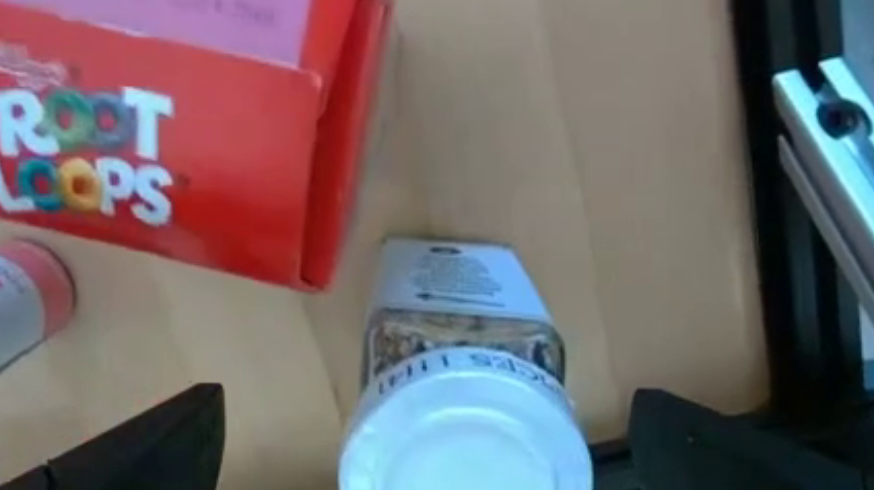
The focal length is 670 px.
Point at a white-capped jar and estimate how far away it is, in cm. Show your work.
Position in the image: (462, 447)
Endpoints: (362, 395), (585, 438)
Apparent span = √((585 − 362)² + (438 − 395)²) = 227 px
Real span ≈ 3.9 cm
Depth = focal length × real span / apparent span = 670 × 3.9 / 227 = 11.5 cm
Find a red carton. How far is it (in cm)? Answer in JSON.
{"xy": [99, 118], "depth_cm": 8.3}
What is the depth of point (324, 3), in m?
0.080
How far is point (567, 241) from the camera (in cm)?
21.1
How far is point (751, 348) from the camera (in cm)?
21.8
